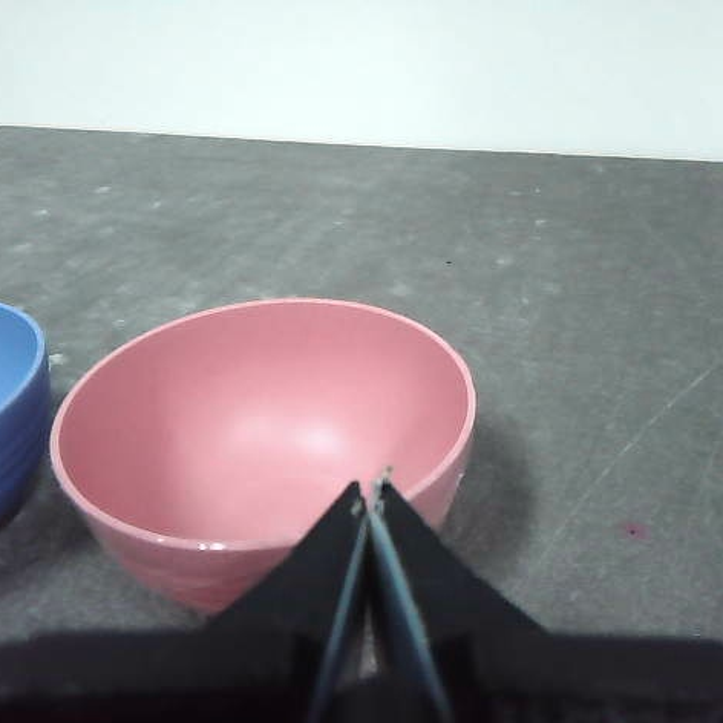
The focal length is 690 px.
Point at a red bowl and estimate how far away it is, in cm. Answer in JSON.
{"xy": [212, 437], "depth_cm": 31.1}
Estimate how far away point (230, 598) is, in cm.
20.8
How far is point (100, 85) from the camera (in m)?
0.849
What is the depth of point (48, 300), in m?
0.484
